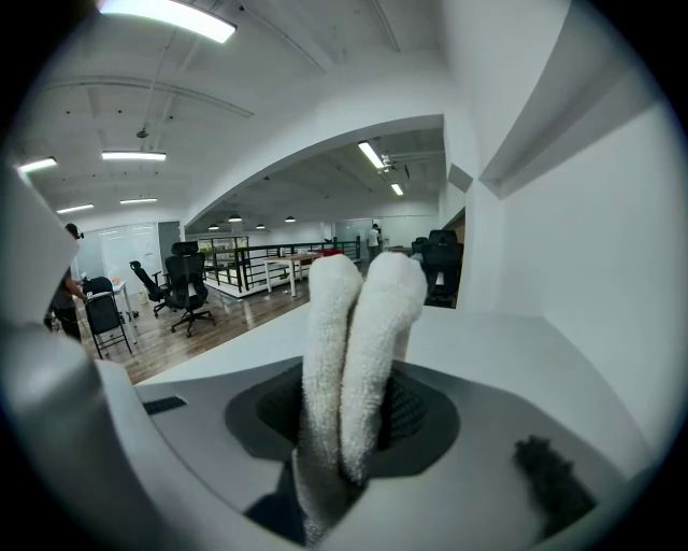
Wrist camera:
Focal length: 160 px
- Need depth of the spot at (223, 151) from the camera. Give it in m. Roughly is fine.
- 2.4 metres
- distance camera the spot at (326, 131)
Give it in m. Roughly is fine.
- 1.4 metres
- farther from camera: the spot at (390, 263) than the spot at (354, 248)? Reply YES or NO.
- NO
